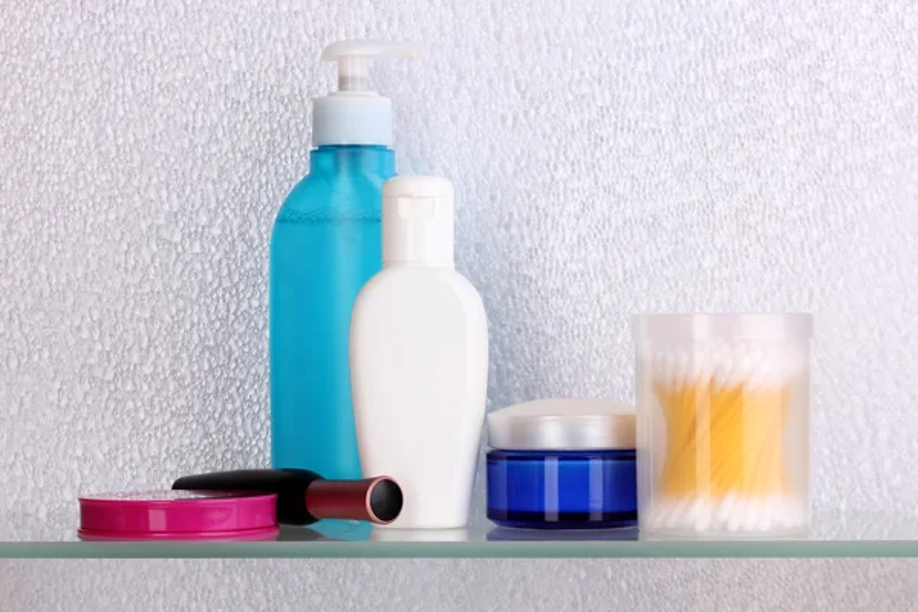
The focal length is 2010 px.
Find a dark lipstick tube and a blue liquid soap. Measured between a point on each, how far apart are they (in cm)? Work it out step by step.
Dark lipstick tube: pixel (308, 494), depth ~ 82.2 cm
Blue liquid soap: pixel (329, 266), depth ~ 88.0 cm
Difference in the image plane ~ 9.5 cm
Depth difference = 88.0 - 82.2 = 5.8 cm
Distance = sqrt(difference in the image plane**2 + depth difference**2) = sqrt(9.5**2 + 5.8**2) = 11.1 cm
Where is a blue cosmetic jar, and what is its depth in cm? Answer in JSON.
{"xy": [562, 465], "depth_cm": 81.4}
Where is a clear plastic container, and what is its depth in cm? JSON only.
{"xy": [724, 424], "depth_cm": 79.0}
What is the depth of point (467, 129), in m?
0.930
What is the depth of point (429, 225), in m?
0.837
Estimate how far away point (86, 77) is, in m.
0.946
